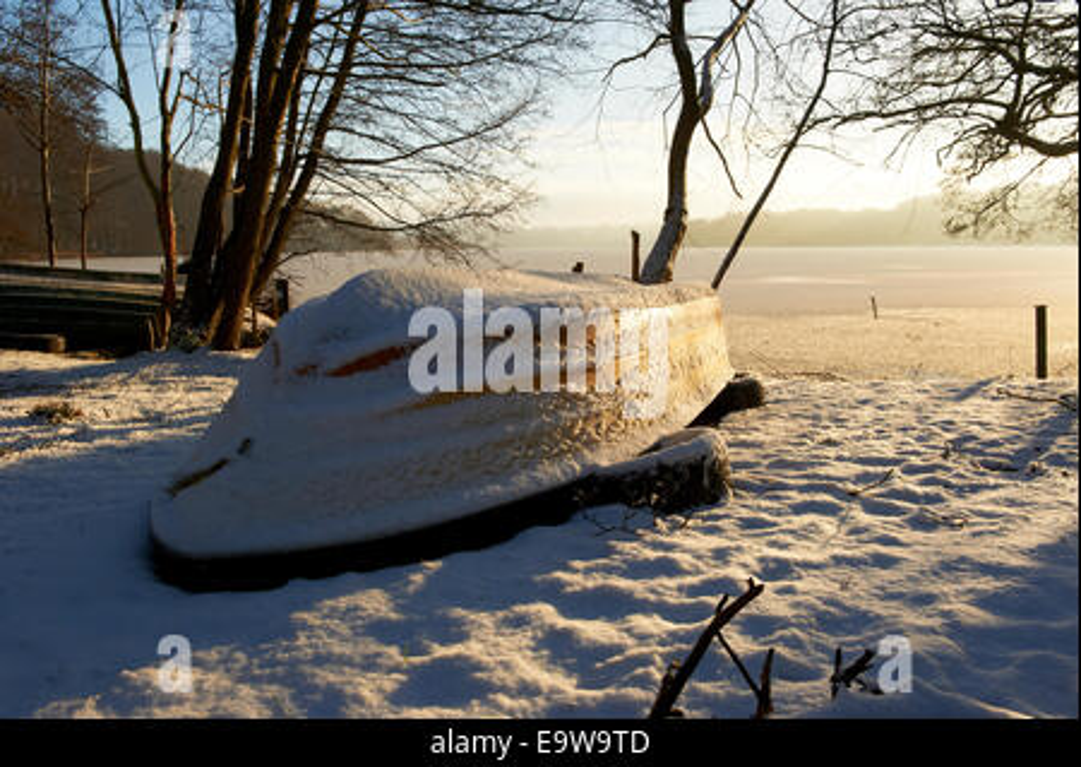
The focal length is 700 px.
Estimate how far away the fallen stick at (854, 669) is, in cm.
197.5
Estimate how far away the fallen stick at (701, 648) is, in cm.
132.8
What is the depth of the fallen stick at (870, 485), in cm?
448.4
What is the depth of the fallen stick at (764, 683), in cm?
141.2
